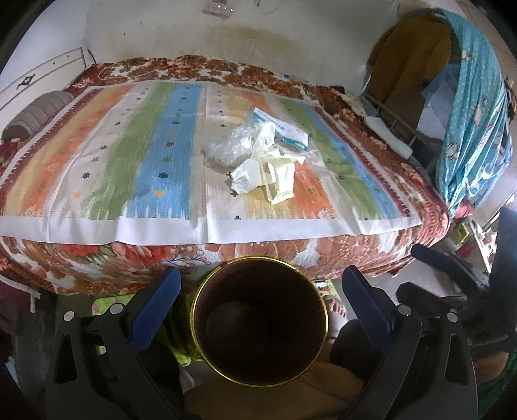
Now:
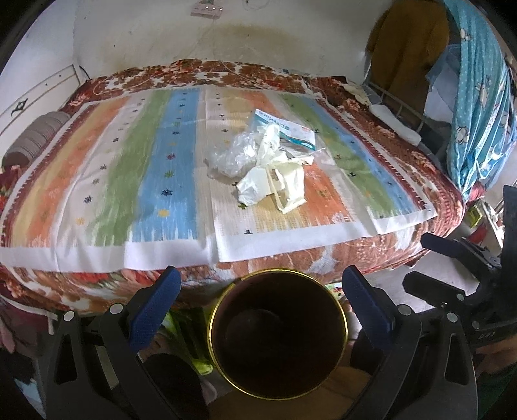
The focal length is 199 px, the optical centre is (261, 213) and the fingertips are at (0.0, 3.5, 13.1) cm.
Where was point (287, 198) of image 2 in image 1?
[277, 190]
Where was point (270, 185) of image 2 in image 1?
[262, 177]
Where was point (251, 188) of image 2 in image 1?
[244, 177]
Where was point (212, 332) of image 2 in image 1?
[194, 317]
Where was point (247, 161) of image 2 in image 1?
[242, 153]
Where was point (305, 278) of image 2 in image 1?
[289, 269]
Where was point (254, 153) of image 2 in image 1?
[250, 145]
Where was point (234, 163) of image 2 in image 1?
[230, 153]
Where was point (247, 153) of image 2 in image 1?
[244, 144]
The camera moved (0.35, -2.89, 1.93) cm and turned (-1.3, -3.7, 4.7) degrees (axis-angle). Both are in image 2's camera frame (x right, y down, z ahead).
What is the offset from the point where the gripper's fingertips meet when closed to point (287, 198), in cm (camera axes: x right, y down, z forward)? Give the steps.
Same point in image 1: (277, 190)
Lens distortion: small
Without the rotation = (277, 190) rotated by (1.3, 3.7, -4.7) degrees = (288, 183)
Disparity in y = 183 - 198 = -15 px
Pixels from centre = 183 - 213 = -30 px
Depth = (focal length × move down - pixels from centre × move ahead) / disparity = (199 × (-2.89) - (-30) × 1.93) / (-15) = (-575.11 - (-57.9)) / (-15) = -517.21 / (-15) = 34.5 cm
Right of the camera = (x - centre x) × depth / focal length = (287 - 261) × 34.5 / 199 = 4.5 cm
Down from the camera = (y - centre y) × depth / focal length = (198 - 213) × 34.5 / 199 = -2.6 cm
Offset = (right, down, depth) - fingertips = (4.5, -2.6, 34.5) - (0.0, 3.5, 13.1) = (4.5, -6.1, 21.4) cm
Is that point where the fingertips would close? no
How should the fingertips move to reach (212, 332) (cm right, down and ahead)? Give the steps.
Same point in image 1: (194, 317)
Lens distortion: too large to triangulate
Depth ≈ 26.4 cm
Right of the camera ≈ -7.7 cm
Down from the camera ≈ 18.5 cm
Offset = (right, down, depth) - fingertips = (-7.7, 18.5, 26.4) - (0.0, 3.5, 13.1) = (-7.7, 15.0, 13.3) cm
Is that point where the fingertips would close? no
